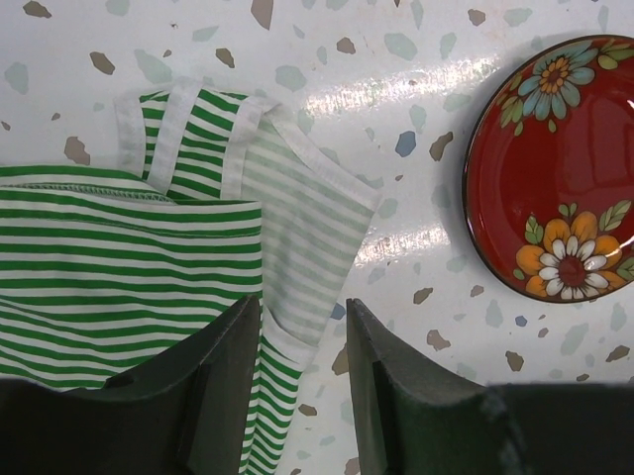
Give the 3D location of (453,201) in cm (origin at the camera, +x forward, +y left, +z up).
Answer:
(24.5, -8.3, 2.5)

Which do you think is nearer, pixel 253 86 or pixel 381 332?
pixel 381 332

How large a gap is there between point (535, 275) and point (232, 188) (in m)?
0.20

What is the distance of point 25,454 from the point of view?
0.04 meters

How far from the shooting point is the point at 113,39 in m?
0.20

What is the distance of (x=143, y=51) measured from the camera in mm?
207

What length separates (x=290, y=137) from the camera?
0.717 feet

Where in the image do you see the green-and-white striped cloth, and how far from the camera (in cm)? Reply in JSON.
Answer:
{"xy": [119, 267], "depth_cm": 21.4}

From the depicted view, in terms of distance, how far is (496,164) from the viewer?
0.760 ft

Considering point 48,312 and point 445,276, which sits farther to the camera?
point 445,276

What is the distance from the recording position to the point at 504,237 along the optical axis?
0.24 meters

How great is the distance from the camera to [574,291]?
0.25 metres

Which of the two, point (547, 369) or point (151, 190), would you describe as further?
point (547, 369)

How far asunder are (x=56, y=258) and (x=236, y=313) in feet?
0.48

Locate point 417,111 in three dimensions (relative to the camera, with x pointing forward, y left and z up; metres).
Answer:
(0.230, -0.056, 0.077)

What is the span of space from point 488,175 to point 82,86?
0.772 feet

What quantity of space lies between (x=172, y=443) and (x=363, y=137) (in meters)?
0.20

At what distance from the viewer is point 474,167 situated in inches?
8.72
